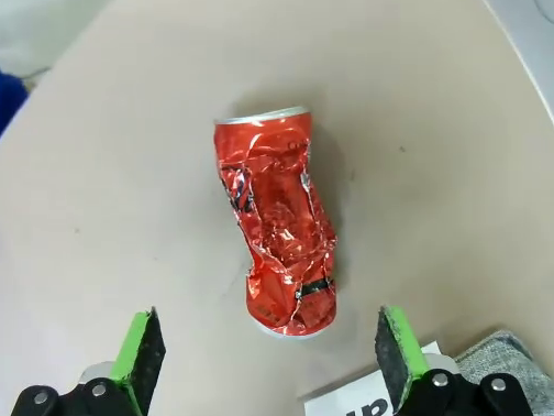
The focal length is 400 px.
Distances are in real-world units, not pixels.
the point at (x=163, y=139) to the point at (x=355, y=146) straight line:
12 cm.
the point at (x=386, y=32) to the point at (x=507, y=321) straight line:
21 cm.
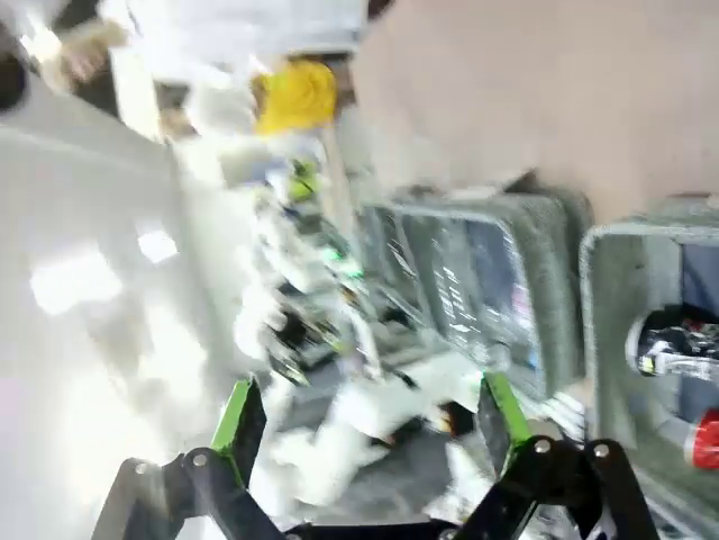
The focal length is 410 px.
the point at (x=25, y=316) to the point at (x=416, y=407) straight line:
220 cm.
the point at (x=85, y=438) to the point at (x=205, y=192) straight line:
391 cm.
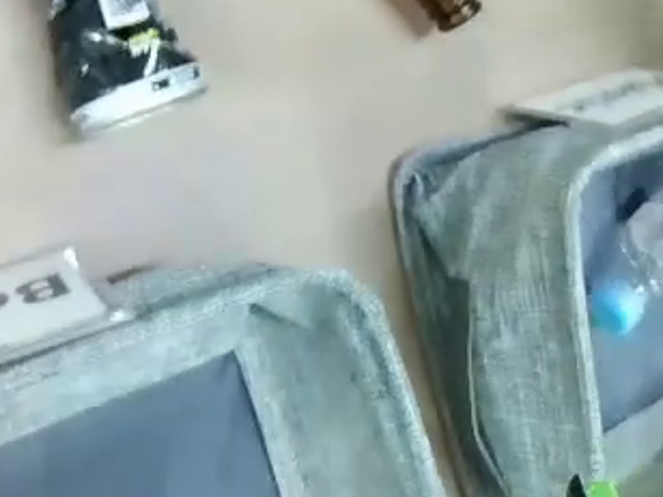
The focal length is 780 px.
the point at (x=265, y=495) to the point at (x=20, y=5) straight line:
24 cm.
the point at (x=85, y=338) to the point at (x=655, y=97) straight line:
32 cm.
